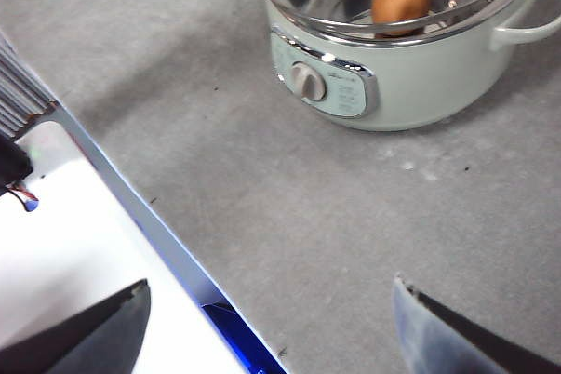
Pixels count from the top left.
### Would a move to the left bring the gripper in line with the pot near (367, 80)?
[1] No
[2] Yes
1

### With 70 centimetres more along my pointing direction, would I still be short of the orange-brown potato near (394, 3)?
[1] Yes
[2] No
2

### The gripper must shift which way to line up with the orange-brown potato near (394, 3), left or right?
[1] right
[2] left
1

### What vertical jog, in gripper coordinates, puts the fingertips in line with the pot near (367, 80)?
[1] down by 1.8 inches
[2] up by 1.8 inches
2

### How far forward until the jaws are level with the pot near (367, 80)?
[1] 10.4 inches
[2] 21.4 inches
1

